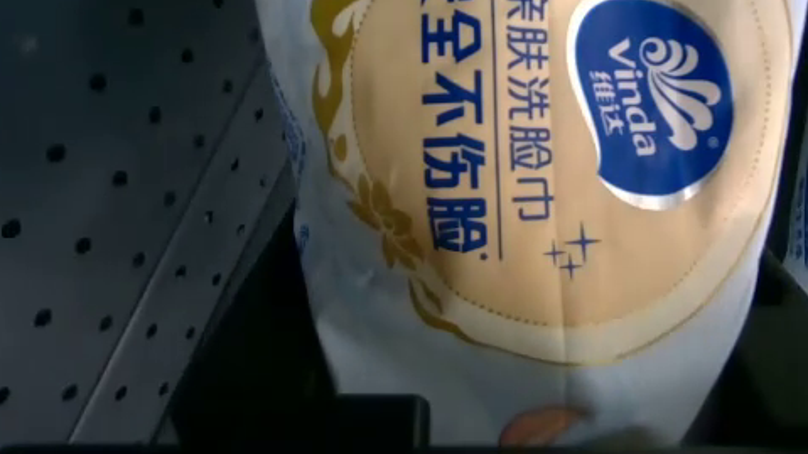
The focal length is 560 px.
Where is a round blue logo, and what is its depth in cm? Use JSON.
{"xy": [650, 75], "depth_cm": 7.0}
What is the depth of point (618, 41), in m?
0.07
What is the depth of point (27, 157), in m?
0.16
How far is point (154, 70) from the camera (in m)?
0.19
